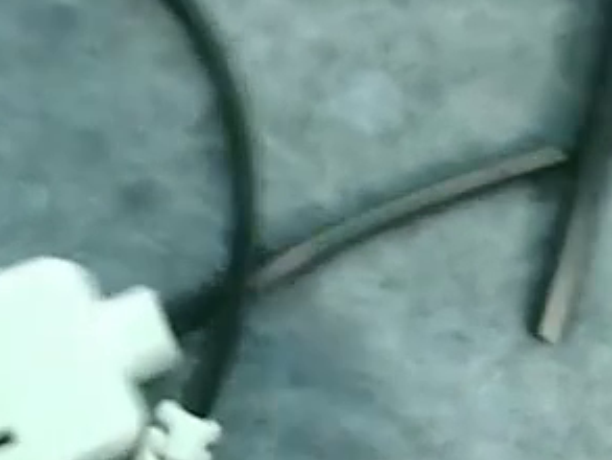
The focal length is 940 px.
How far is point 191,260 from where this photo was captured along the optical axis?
132mm

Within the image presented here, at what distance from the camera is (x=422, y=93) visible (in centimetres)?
13.3

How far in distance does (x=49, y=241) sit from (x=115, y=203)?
0.011 meters

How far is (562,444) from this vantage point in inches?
5.07

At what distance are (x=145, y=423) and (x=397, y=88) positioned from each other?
57 millimetres

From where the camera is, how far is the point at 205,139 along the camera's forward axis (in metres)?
0.133

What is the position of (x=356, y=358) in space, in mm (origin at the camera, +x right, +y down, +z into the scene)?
(7, 18, 130)

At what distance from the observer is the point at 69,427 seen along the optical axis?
0.112m

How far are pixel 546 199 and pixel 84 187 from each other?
0.208 ft

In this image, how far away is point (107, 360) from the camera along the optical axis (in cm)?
11.5

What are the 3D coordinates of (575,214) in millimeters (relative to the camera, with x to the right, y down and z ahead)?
(35, -2, 129)

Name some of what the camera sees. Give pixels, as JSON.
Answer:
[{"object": "thin black cord", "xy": [224, 95]}]

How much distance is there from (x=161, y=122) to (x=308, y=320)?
3.5cm

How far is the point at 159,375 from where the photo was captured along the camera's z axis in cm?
13.0

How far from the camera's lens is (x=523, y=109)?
0.133 m
